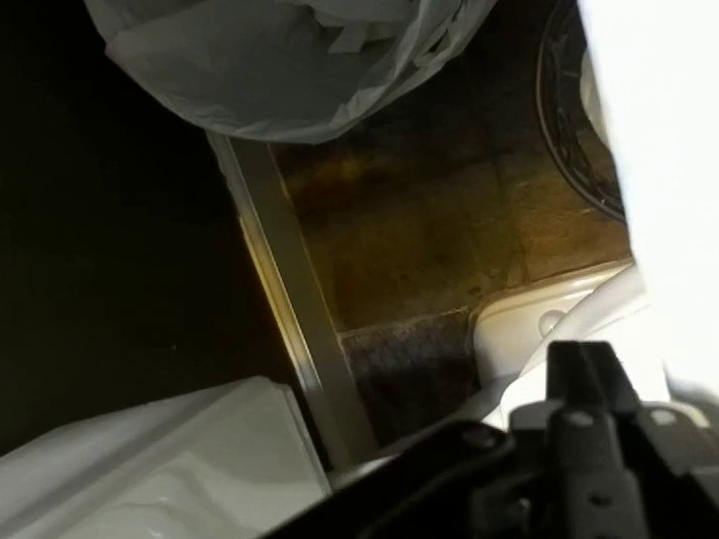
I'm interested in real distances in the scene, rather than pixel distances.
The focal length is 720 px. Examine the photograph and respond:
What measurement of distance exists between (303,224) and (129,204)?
235mm

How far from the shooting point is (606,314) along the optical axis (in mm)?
389

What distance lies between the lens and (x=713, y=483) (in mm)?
94

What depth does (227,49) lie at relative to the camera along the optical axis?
24.47 inches

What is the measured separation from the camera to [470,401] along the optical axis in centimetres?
80.8

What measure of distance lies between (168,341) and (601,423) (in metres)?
0.579

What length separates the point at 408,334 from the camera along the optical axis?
2.745 feet

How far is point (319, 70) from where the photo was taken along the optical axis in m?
0.665

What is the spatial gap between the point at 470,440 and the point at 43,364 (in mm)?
490

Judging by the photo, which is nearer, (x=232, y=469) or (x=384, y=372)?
(x=232, y=469)

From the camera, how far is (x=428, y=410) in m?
0.851

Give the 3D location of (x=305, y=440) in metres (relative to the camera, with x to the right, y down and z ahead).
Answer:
(-0.034, 0.112, 0.476)

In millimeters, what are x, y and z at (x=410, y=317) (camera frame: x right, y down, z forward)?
(59, 56, 830)

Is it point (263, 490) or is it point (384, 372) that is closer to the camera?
point (263, 490)

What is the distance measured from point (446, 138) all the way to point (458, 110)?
3.2 centimetres

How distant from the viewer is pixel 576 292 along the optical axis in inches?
28.98

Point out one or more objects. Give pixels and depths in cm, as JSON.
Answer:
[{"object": "tissue holder", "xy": [562, 136], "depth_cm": 71.4}, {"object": "brown floor", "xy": [441, 225], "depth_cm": 78.8}, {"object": "lined bin", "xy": [235, 57], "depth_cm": 62.4}]

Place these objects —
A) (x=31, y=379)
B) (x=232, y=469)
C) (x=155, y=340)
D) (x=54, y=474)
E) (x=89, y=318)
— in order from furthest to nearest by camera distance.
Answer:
1. (x=155, y=340)
2. (x=89, y=318)
3. (x=31, y=379)
4. (x=232, y=469)
5. (x=54, y=474)
